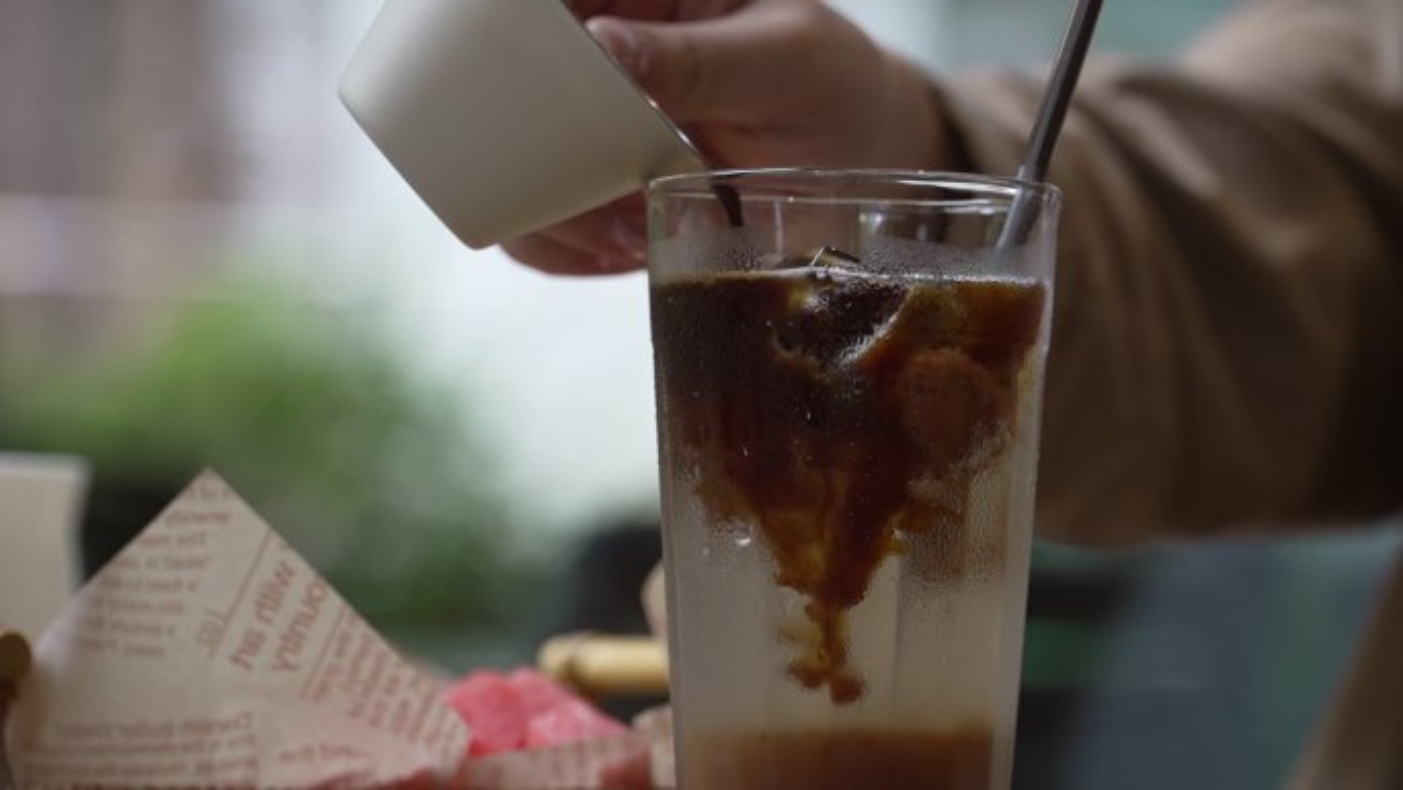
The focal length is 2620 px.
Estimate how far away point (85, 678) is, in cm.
56.7
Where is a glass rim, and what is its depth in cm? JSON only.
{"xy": [856, 179], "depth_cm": 50.8}
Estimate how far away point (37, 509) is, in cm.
64.8
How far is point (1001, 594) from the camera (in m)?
0.51
